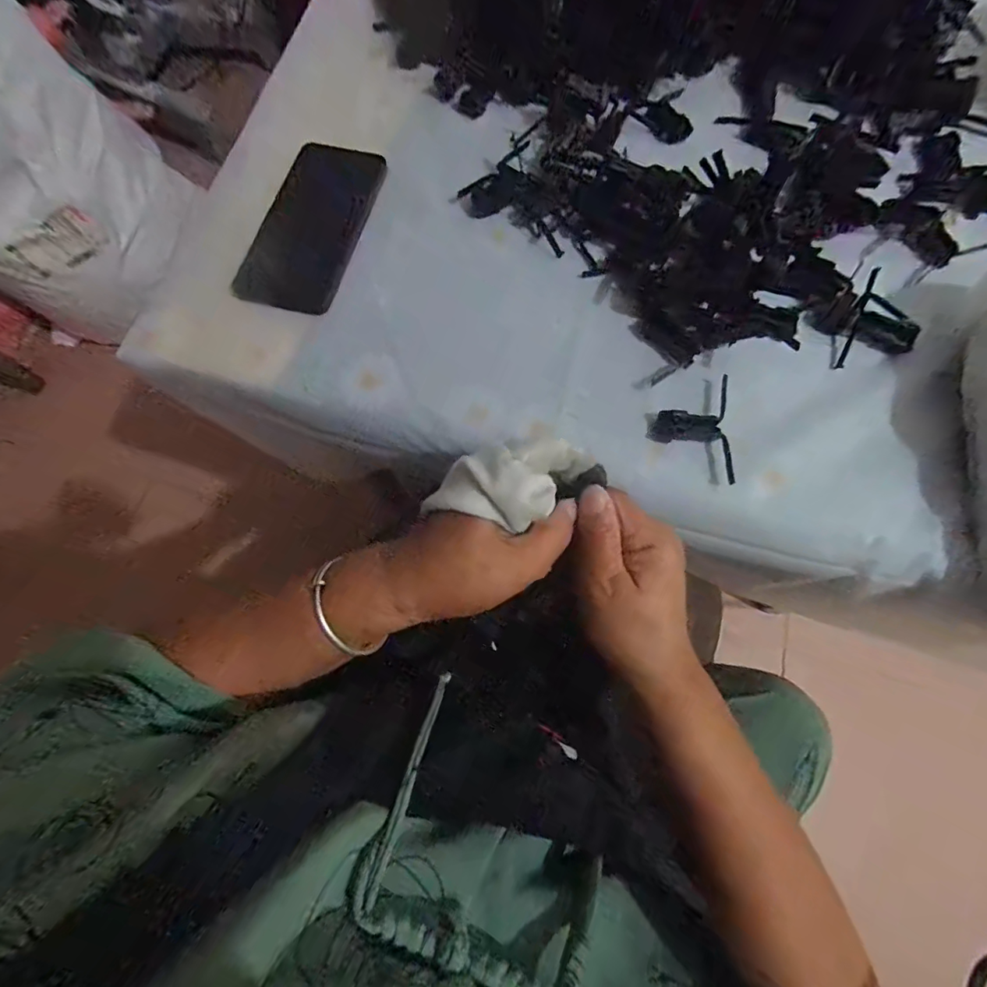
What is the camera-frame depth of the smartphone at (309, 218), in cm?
40.6
